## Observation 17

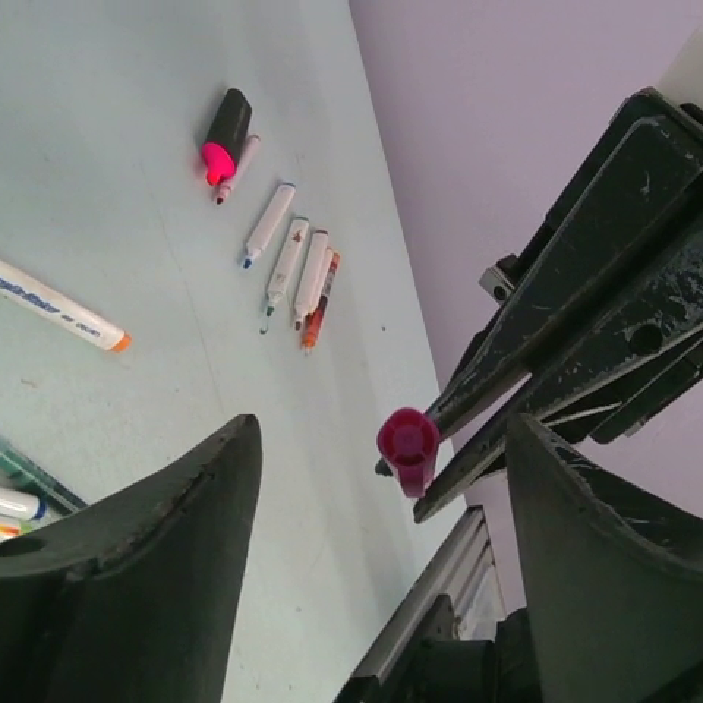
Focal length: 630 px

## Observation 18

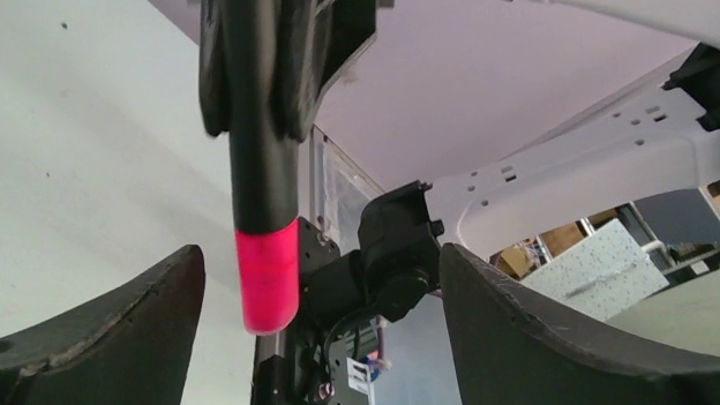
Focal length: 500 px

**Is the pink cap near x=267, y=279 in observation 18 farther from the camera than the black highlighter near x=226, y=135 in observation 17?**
No.

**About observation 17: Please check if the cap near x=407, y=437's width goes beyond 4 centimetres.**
No.

